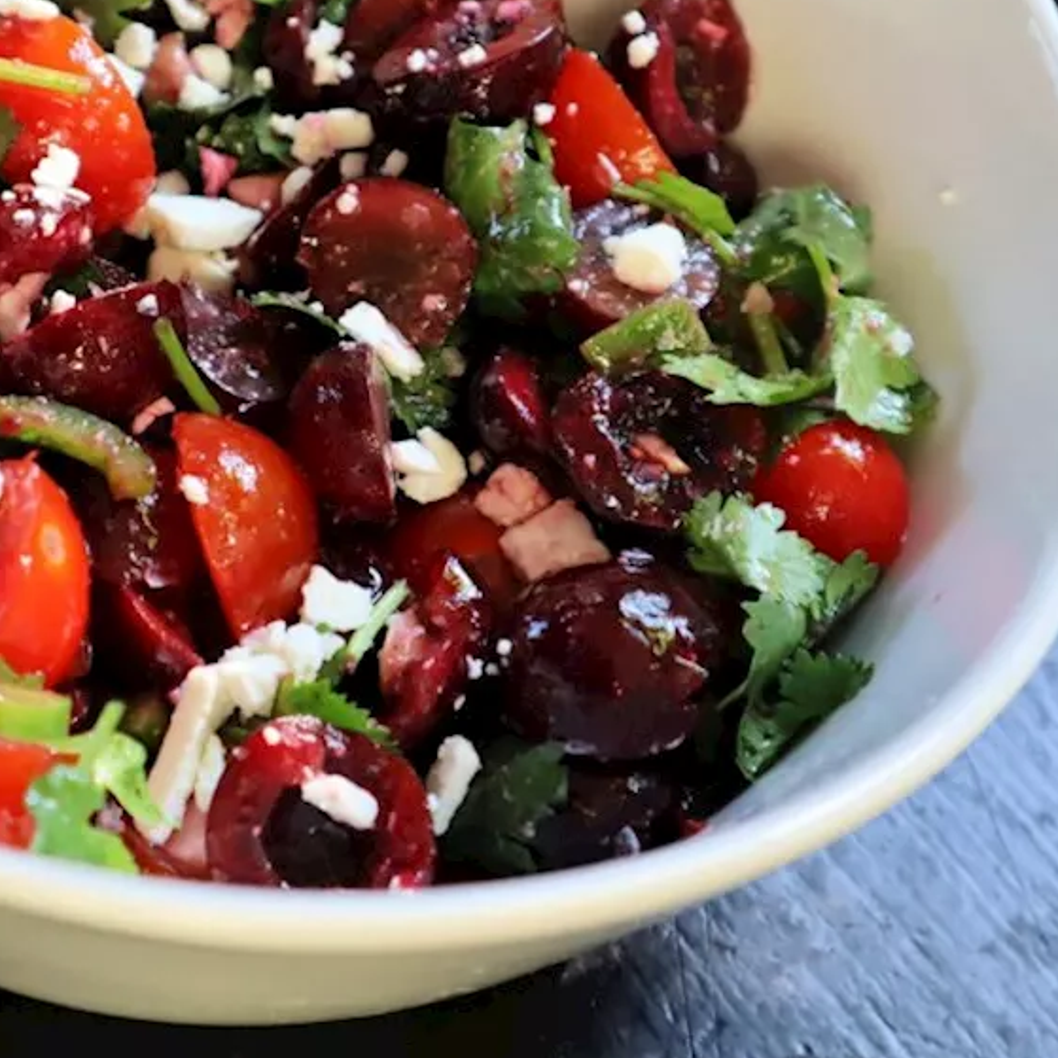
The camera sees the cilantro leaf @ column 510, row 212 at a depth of 36.2 cm.
